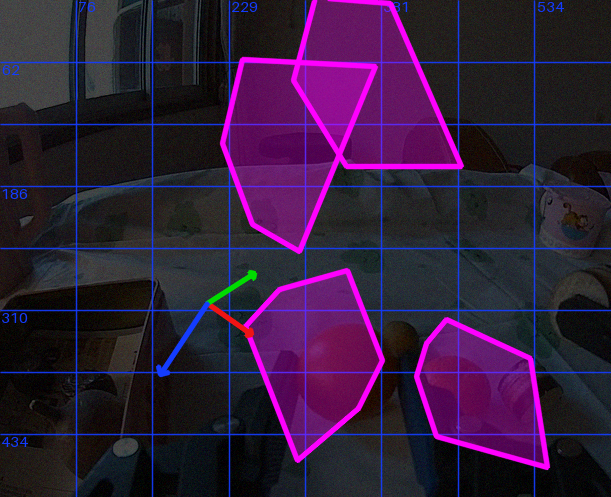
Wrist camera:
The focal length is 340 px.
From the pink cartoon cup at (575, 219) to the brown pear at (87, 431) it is 0.50 m.
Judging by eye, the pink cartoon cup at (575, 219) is 0.33 m from the camera.
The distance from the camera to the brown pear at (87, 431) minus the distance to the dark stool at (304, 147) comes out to -1.85 m.
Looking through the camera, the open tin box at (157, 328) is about 0.19 m away.
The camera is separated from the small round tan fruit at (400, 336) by 0.21 m.
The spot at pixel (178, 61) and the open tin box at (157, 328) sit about 2.27 m from each other.
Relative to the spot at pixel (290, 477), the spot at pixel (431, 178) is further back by 0.30 m.
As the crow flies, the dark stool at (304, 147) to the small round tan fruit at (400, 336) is 1.88 m.
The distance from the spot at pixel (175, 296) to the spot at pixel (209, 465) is 0.24 m.
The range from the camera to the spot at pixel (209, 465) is 0.06 m.
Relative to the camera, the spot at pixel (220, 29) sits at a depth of 1.92 m.
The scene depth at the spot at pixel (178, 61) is 1.89 m.
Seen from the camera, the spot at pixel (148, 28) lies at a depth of 1.39 m.
